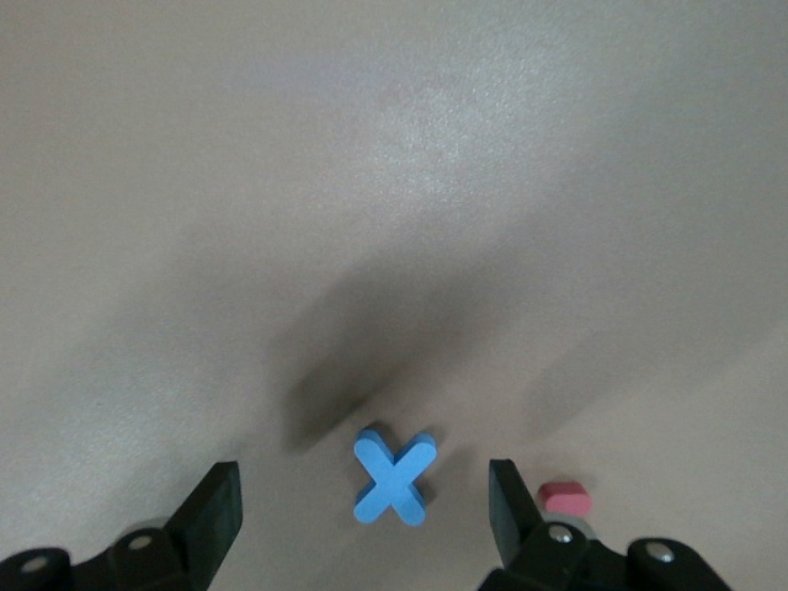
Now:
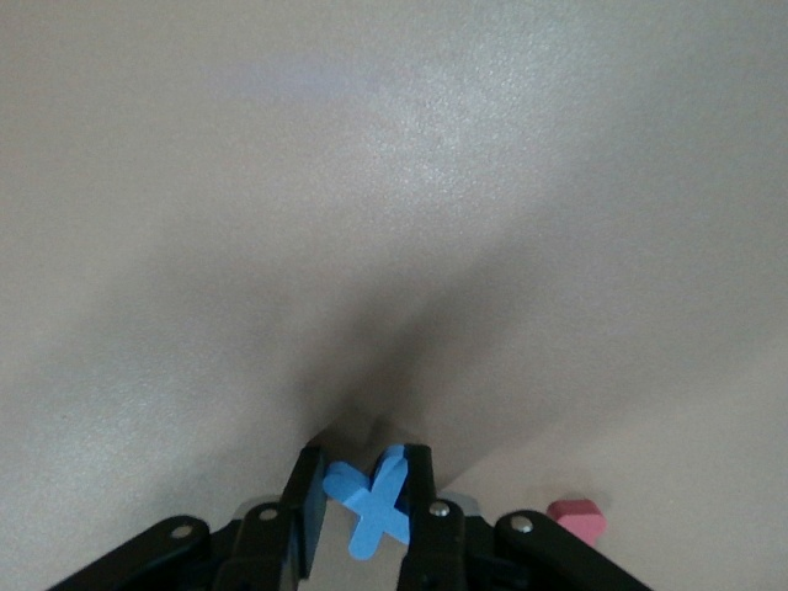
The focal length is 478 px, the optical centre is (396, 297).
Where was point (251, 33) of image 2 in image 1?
[271, 59]
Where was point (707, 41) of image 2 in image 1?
[680, 66]
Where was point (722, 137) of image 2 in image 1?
[695, 152]
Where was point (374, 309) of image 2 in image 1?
[381, 307]
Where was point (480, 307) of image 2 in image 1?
[477, 305]
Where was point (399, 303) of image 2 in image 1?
[403, 301]
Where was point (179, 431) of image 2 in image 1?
[202, 417]
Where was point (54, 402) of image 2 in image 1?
[90, 390]
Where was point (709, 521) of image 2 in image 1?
[687, 502]
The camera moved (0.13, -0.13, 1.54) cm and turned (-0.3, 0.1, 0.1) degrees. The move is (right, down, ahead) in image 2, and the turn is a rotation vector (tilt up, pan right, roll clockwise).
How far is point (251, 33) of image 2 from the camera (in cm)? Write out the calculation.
In image 1: (271, 59)
Lens distortion: small
With the camera's turn undone = (271, 59) rotated by (0.3, -0.1, -0.1) degrees = (269, 56)
Shift in y = 56 - 33 = 23 px
Pixels from centre = 56 - 297 = -241 px
Depth = (focal length * move down - pixels from centre * move ahead) / shift = (478 * (-0.13) - (-241) * 1.54) / 23 = (-62.14 - (-371.14)) / 23 = 309 / 23 = 13.4 cm
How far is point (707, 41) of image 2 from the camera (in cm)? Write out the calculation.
In image 1: (680, 66)
Lens distortion: small
With the camera's turn undone = (680, 66) rotated by (0.3, -0.1, -0.1) degrees = (679, 63)
Shift in x = 679 - 707 = -28 px
Pixels from centre = 679 - 396 = 283 px
Depth = (focal length * move right - pixels from centre * move ahead) / shift = (478 * 0.13 - 283 * 1.54) / (-28) = (62.14 - 435.82) / (-28) = -373.68 / (-28) = 13.3 cm
